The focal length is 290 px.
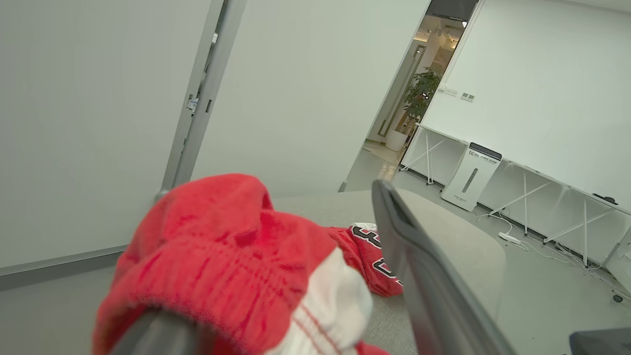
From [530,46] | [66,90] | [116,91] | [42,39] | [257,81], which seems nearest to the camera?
[42,39]

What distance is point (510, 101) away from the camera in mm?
3160

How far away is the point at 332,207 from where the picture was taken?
0.723 metres

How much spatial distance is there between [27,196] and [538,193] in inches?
147.83

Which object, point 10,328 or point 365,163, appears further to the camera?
point 365,163

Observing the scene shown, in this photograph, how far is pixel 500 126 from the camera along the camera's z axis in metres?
3.201

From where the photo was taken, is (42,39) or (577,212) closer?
(42,39)

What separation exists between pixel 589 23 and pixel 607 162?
137.7 cm

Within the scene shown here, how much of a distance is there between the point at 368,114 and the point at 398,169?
2571mm

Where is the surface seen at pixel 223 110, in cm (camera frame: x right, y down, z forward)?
(-23.9, -17.4, 74.2)

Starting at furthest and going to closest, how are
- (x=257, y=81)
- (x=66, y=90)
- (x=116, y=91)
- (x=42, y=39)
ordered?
1. (x=257, y=81)
2. (x=116, y=91)
3. (x=66, y=90)
4. (x=42, y=39)

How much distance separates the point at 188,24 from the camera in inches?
22.89

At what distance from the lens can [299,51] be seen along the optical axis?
848 mm

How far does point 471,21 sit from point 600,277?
2.965 metres

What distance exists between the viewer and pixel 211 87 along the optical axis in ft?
2.263

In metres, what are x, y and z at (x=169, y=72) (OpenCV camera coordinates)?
(-0.310, -0.223, 0.598)

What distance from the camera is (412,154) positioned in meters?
3.808

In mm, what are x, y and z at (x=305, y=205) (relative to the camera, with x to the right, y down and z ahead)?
(-22, 66, 669)

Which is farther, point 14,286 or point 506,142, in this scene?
point 506,142

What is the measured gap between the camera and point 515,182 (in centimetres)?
309.8

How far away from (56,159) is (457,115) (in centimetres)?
375.7

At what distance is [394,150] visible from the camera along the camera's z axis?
4.443 m

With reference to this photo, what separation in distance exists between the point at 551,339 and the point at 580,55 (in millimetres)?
2934
